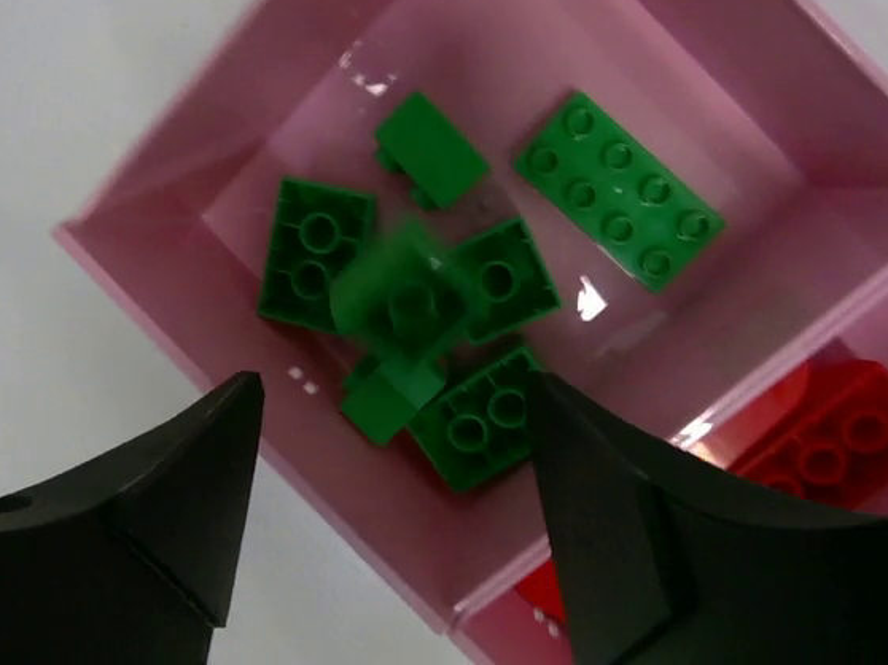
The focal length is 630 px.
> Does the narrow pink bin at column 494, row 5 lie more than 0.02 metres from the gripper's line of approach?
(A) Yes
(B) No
(A) Yes
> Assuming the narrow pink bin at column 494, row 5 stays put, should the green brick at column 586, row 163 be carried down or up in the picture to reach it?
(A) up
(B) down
(A) up
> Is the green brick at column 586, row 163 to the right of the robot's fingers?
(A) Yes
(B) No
(A) Yes
